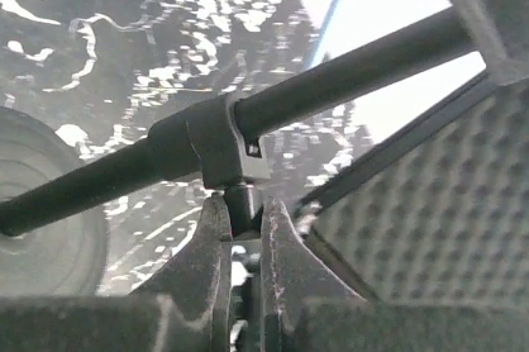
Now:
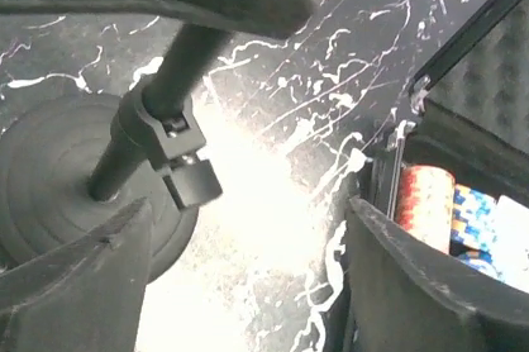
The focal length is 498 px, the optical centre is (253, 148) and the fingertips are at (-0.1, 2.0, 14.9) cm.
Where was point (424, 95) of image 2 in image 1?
[310, 220]
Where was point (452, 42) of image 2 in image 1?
[341, 177]
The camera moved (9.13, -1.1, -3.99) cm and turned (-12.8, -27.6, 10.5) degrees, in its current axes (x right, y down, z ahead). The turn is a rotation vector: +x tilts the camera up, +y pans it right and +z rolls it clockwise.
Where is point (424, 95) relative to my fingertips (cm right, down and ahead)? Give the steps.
Match in image 1: (310, 220)
Lens distortion: small
Corrected for the turn = (310, 220) rotated by (12.8, 27.6, -10.5) degrees = (593, 70)
Parallax in x = 593 − 424 = 169 px
Pixels from centre = 593 − 253 = 340 px
Depth = (focal length × move right − pixels from centre × move ahead) / parallax = (498 × 9.13 − 340 × (-3.99)) / 169 = (4546.74 − (-1356.6)) / 169 = 5903.34 / 169 = 34.9 cm
Right of the camera = (x − centre x) × depth / focal length = (424 − 253) × 34.9 / 498 = 12.0 cm
Down from the camera = (y − centre y) × depth / focal length = (95 − 148) × 34.9 / 498 = -3.7 cm
From the fingertips = (right, down, depth) − fingertips = (12.0, -3.7, 34.9) − (-0.1, 2.0, 14.9) = (12.1, -5.7, 20.0) cm
If I closed now, would that point be between the fingertips? no
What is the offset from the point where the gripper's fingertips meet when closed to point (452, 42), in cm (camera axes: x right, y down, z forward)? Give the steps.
Match in image 1: (341, 177)
Lens distortion: small
Corrected for the turn = (341, 177) rotated by (12.8, 27.6, -10.5) degrees = (634, 9)
Parallax in x = 634 − 452 = 182 px
Pixels from centre = 634 − 253 = 381 px
Depth = (focal length × move right − pixels from centre × move ahead) / parallax = (498 × 9.13 − 381 × (-3.99)) / 182 = (4546.74 − (-1520.19)) / 182 = 6066.93 / 182 = 33.3 cm
Right of the camera = (x − centre x) × depth / focal length = (452 − 253) × 33.3 / 498 = 13.3 cm
Down from the camera = (y − centre y) × depth / focal length = (42 − 148) × 33.3 / 498 = -7.1 cm
From the fingertips = (right, down, depth) − fingertips = (13.3, -7.1, 33.3) − (-0.1, 2.0, 14.9) = (13.4, -9.1, 18.4) cm
If I closed now, would that point be between the fingertips? no
